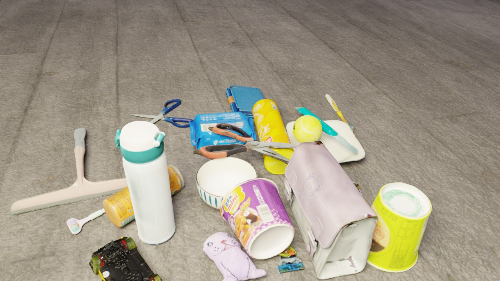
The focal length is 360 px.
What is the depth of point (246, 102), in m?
0.963
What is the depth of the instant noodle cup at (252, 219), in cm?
60.4
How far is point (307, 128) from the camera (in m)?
0.772
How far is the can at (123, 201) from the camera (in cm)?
67.7
